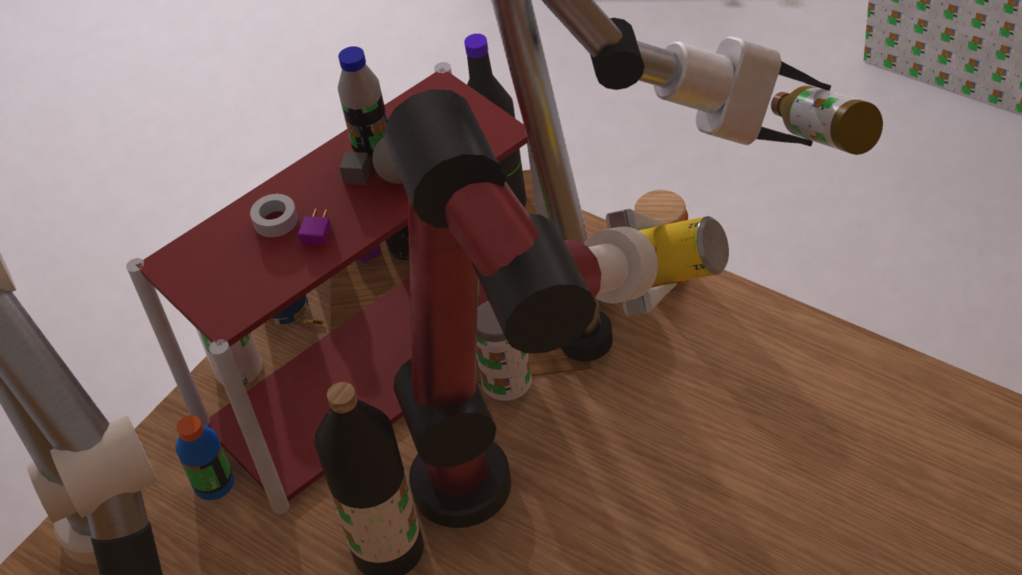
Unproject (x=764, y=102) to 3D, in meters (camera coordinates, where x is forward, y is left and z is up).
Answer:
(1.755, -0.286, 0.209)

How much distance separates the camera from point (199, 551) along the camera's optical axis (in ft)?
6.294

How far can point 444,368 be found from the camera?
1.714 meters

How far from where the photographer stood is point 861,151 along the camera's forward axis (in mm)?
1761

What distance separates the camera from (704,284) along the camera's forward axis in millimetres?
2120

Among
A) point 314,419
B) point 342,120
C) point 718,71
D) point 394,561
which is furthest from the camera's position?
point 342,120

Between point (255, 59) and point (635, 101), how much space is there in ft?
3.142

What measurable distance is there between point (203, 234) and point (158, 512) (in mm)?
381

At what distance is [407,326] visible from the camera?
2.109m

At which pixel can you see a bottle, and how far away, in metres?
[203,459], 1.905 metres

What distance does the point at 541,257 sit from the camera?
4.920 ft

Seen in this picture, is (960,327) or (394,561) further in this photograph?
(960,327)

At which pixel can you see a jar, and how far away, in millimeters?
(500,359), 1950 millimeters

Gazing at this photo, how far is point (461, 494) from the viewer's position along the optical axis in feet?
6.197

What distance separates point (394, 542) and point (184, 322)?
1572 mm

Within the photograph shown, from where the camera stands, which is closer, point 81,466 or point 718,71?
point 81,466

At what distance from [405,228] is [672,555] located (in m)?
0.605

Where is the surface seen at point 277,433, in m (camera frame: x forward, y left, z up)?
(2.011, 0.302, -0.189)

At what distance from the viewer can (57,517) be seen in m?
1.842
